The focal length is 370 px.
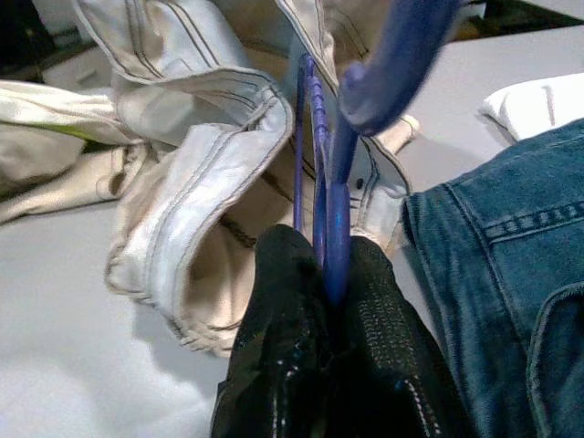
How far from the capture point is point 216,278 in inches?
7.38

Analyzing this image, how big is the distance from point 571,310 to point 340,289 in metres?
0.132

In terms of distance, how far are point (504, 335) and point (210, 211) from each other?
0.140 meters

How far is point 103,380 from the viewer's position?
0.185 metres

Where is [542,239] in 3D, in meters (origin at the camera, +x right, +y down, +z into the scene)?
(0.119, 0.011, 0.176)

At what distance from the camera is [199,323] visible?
162mm

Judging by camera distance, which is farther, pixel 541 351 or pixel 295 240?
pixel 541 351

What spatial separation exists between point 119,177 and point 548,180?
0.999 feet

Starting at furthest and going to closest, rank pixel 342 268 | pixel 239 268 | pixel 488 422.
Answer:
pixel 239 268 > pixel 488 422 > pixel 342 268

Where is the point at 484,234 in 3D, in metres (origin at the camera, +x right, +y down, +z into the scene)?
(0.096, 0.009, 0.187)

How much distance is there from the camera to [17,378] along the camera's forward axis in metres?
0.193

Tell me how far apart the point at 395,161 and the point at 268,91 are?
87 millimetres

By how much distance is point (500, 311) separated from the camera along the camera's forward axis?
0.169 metres

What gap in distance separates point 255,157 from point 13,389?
0.574ft

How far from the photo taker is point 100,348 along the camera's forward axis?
20.0 centimetres

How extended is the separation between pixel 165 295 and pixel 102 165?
223 millimetres

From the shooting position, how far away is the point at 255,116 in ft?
0.572

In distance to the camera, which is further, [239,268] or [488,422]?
[239,268]

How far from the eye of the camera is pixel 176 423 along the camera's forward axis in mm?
163

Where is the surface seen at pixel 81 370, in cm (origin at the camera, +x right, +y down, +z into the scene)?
(-11.2, 8.1, 19.1)

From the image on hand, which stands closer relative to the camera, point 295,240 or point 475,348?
point 295,240

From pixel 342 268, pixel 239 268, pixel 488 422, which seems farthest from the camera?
pixel 239 268

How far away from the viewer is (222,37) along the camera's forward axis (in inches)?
7.24
